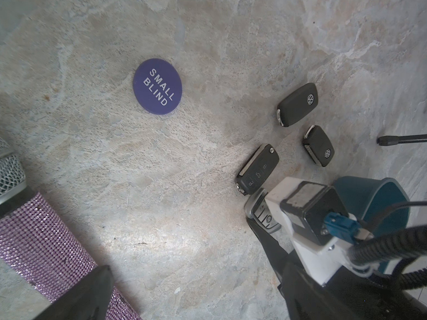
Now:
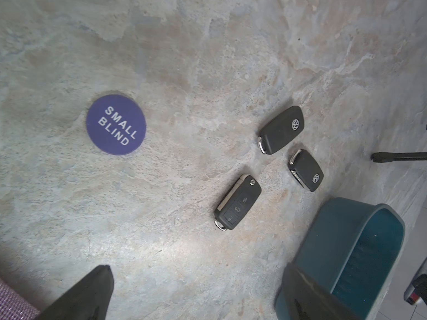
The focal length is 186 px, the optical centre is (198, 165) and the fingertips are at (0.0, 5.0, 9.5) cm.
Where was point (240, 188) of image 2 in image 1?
[260, 156]
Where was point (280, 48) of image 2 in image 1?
[297, 29]
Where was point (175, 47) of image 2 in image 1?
[209, 21]
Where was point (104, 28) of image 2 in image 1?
out of view
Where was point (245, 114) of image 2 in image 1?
[265, 88]
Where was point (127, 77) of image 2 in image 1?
[168, 45]
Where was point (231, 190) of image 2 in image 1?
[252, 158]
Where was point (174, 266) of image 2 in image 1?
[199, 227]
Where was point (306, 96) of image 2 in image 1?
[319, 76]
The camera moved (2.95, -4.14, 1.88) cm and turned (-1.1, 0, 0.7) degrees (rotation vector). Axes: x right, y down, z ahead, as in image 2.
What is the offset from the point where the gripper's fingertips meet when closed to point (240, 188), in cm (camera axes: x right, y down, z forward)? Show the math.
Match in image 1: (260, 156)
Lens distortion: small
Corrected for the turn = (260, 156) rotated by (1.1, 0, -0.7) degrees = (260, 152)
Parallax in y = 152 − 188 = -36 px
Pixels from centre = 152 − 165 = -13 px
Depth = (focal length × move down − pixels from centre × move ahead) / parallax = (186 × (-4.14) − (-13) × 1.88) / (-36) = (-770.04 − (-24.44)) / (-36) = -745.6 / (-36) = 20.7 cm
Right of the camera ≈ 4.7 cm
Down from the camera ≈ 2.4 cm
Offset = (right, down, depth) − fingertips = (4.7, 2.4, 20.7) − (0.0, 5.0, 9.5) = (4.7, -2.6, 11.2) cm
Between the fingers? no
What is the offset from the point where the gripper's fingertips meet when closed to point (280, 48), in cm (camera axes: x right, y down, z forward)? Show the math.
Match in image 1: (297, 29)
Lens distortion: small, but non-square pixels can throw off triangulation
Depth by eye ≈ 21.1 cm
Right of the camera ≈ 9.3 cm
Down from the camera ≈ -12.5 cm
Offset = (right, down, depth) − fingertips = (9.3, -12.5, 21.1) − (0.0, 5.0, 9.5) = (9.3, -17.5, 11.6) cm
Between the fingers? no
